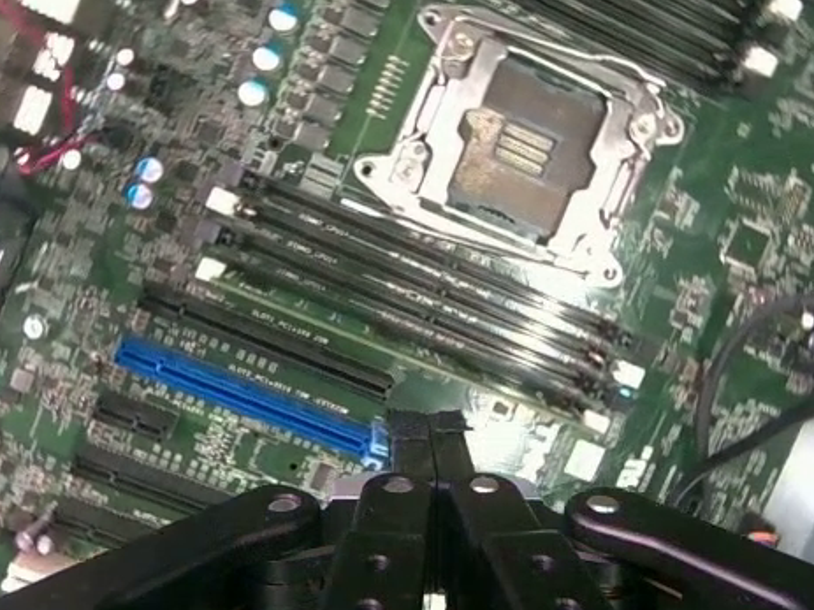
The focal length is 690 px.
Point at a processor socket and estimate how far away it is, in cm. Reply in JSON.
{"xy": [517, 159], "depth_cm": 24.1}
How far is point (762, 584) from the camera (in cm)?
8.2
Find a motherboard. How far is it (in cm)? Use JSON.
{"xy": [450, 137], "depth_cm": 23.3}
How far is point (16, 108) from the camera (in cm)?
21.1
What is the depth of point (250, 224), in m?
0.236
